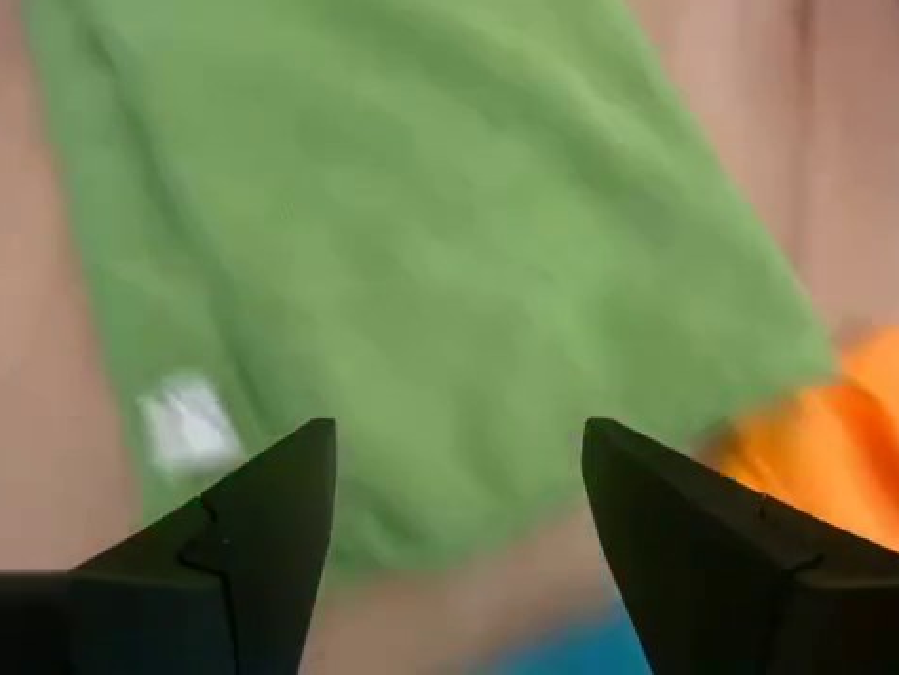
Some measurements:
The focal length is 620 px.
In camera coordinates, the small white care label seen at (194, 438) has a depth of 15.5 centimetres.
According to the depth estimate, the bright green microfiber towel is 18.7 centimetres from the camera.
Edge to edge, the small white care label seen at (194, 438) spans 1.9 centimetres.
